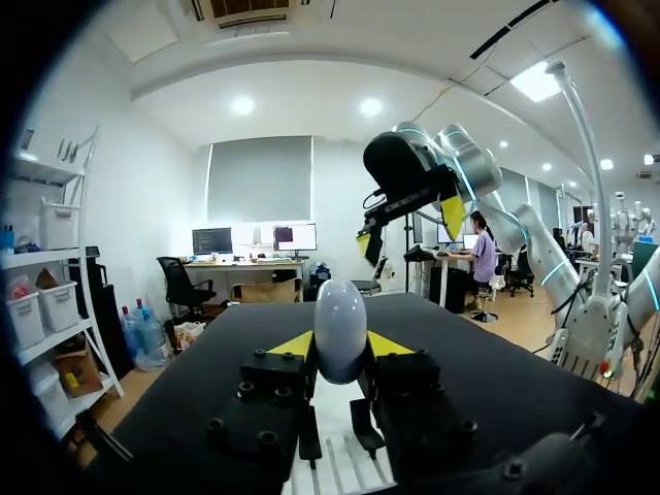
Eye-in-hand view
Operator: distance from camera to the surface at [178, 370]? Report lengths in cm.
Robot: 26.5 cm.
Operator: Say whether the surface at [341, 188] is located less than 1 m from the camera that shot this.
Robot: No.
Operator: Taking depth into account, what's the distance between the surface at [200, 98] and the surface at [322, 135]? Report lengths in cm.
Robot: 173.6 cm.
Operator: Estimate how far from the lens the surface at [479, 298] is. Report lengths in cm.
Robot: 226.8 cm.
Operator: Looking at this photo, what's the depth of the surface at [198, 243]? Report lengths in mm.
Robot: 2303 mm.
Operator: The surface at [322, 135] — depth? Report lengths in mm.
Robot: 2730 mm.
